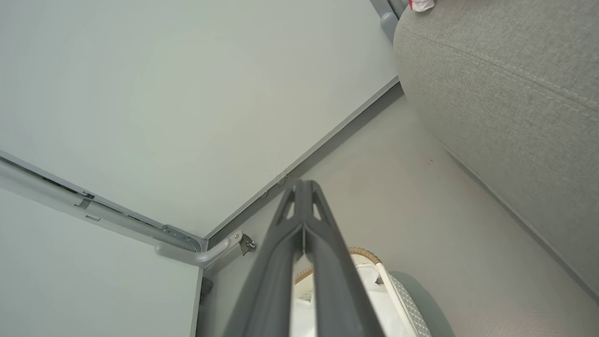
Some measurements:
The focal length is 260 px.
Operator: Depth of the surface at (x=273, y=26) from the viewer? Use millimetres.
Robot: 625 millimetres
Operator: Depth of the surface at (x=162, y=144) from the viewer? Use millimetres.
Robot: 766 millimetres
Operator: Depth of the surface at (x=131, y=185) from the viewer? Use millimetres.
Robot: 836 millimetres
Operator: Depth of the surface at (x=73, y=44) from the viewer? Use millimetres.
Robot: 573 millimetres
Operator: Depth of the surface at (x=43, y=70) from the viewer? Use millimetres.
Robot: 589 millimetres
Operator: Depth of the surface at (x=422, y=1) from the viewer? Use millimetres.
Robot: 326 millimetres
